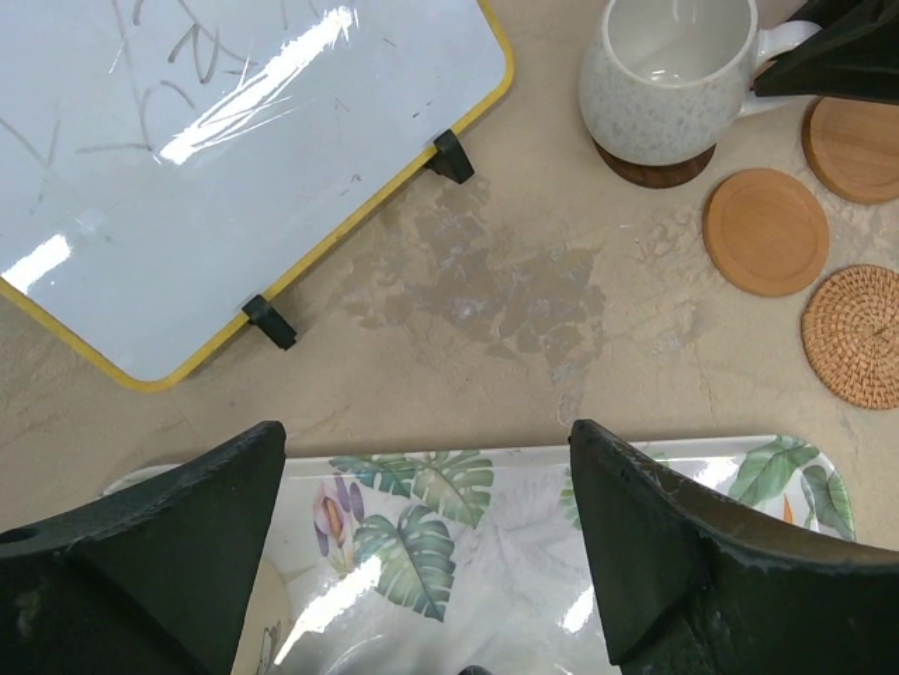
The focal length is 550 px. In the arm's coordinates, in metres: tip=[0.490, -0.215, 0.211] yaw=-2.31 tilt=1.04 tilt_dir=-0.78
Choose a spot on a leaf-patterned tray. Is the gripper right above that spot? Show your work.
Leaf-patterned tray: pixel (431, 563)
Going straight down, the gripper lands at: (417, 447)
Gap right in the picture ≈ 0.009 m
Gap up in the picture ≈ -0.065 m
Picture right, in the arm's axes = (cos(yaw), sin(yaw)) = (cos(-2.31), sin(-2.31)) = (-0.674, -0.739)
Picture up, in the arm's axes = (-sin(yaw), cos(yaw)) = (0.739, -0.674)
Move = gap right × picture right + gap up × picture up = 0.009 × (-0.674, -0.739) + (-0.065) × (0.739, -0.674) = (-0.054, 0.037) m
New position = tip + move = (0.490, -0.215) + (-0.054, 0.037) = (0.436, -0.178) m
Distance to move = √((-0.054)² + 0.037²) = 0.065 m
Lined up (within 0.02 m)? 0.065 ≥ 0.02, so no
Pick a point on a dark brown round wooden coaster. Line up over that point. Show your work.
Dark brown round wooden coaster: pixel (676, 175)
Going straight down, the gripper lands at: (417, 447)
Gap right in the picture ≈ 0.172 m
Gap up in the picture ≈ 0.181 m
Picture right, in the arm's axes = (cos(yaw), sin(yaw)) = (cos(-2.31), sin(-2.31)) = (-0.674, -0.739)
Picture up, in the arm's axes = (-sin(yaw), cos(yaw)) = (0.739, -0.674)
Move = gap right × picture right + gap up × picture up = 0.172 × (-0.674, -0.739) + 0.181 × (0.739, -0.674) = (0.018, -0.249) m
New position = tip + move = (0.490, -0.215) + (0.018, -0.249) = (0.508, -0.464) m
Distance to move = √(0.018² + (-0.249)²) = 0.250 m
Lined up before moving (within 0.02 m)? 0.250 ≥ 0.02, so no
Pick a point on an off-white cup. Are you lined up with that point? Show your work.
Off-white cup: pixel (669, 66)
Going straight down, the gripper lands at: (417, 447)
Gap right in the picture ≈ 0.149 m
Gap up in the picture ≈ 0.227 m
Picture right, in the arm's axes = (cos(yaw), sin(yaw)) = (cos(-2.31), sin(-2.31)) = (-0.674, -0.739)
Picture up, in the arm's axes = (-sin(yaw), cos(yaw)) = (0.739, -0.674)
Move = gap right × picture right + gap up × picture up = 0.149 × (-0.674, -0.739) + 0.227 × (0.739, -0.674) = (0.067, -0.263) m
New position = tip + move = (0.490, -0.215) + (0.067, -0.263) = (0.557, -0.478) m
Distance to move = √(0.067² + (-0.263)²) = 0.271 m
Lined up (within 0.02 m)? 0.271 ≥ 0.02, so no
